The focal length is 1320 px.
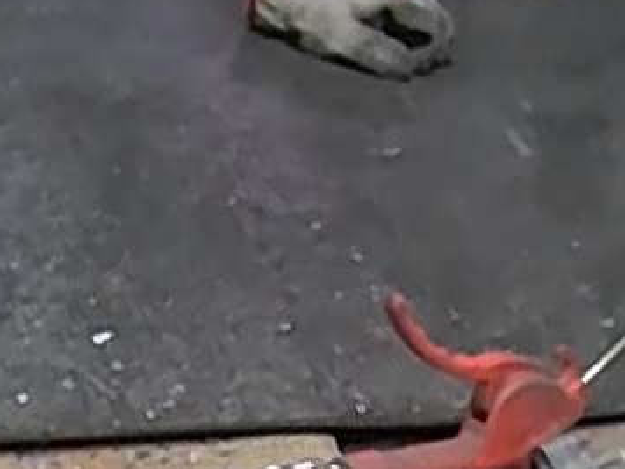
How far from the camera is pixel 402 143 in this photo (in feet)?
2.802

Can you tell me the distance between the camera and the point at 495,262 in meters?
0.737

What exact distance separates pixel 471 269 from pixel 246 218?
12.8 centimetres

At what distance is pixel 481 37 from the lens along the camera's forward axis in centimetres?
101.5

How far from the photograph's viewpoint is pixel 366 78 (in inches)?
36.90

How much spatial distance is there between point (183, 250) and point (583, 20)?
498mm

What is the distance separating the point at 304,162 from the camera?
32.08 inches

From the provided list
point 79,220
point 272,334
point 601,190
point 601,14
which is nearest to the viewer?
point 272,334

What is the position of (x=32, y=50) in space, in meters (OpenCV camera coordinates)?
(-0.199, -0.131, 0.922)

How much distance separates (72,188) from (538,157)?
0.300 metres

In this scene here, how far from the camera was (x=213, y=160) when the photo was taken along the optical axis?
2.598ft

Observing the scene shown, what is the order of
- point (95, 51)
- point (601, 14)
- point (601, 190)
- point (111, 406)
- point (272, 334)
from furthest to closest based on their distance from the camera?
1. point (601, 14)
2. point (95, 51)
3. point (601, 190)
4. point (272, 334)
5. point (111, 406)

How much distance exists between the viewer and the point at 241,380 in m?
0.604

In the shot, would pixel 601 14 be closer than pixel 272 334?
No

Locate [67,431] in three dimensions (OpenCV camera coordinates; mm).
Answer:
(-105, 84, 560)

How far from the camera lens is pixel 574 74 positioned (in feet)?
3.189

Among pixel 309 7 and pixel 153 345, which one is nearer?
pixel 153 345

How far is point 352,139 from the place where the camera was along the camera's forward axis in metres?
0.852

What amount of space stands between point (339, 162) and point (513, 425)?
0.937 feet

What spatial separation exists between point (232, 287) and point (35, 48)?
1.109ft

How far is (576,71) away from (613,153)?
135 millimetres

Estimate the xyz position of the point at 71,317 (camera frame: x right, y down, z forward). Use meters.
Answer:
(-0.117, 0.040, 0.636)

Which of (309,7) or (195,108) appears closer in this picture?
(195,108)
